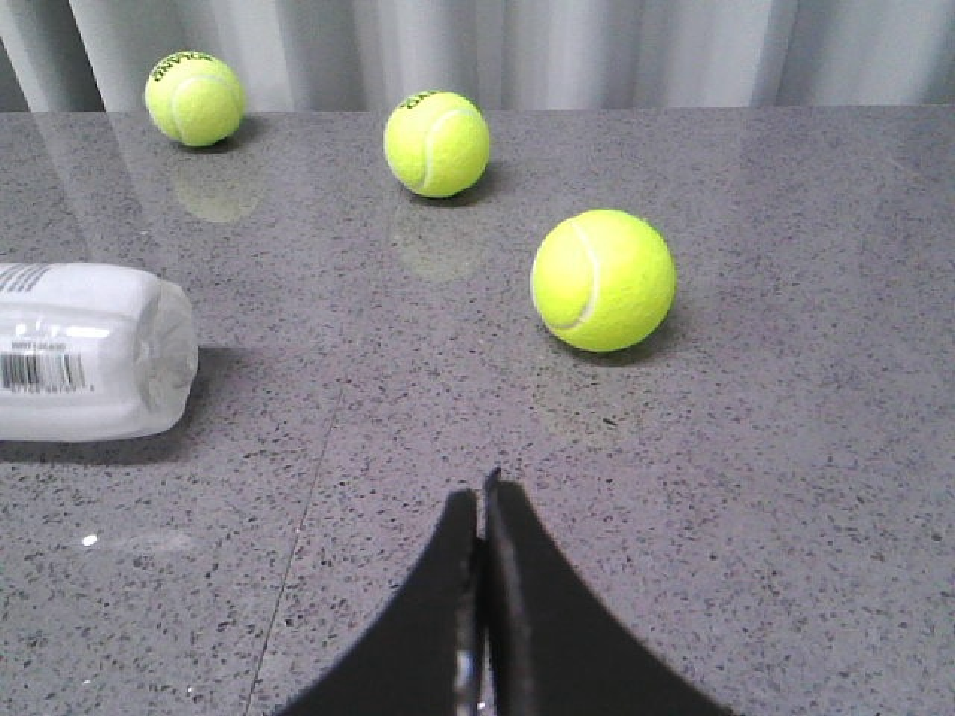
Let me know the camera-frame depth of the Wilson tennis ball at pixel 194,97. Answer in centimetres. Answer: 51.9 centimetres
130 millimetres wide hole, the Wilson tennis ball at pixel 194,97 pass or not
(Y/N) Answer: Y
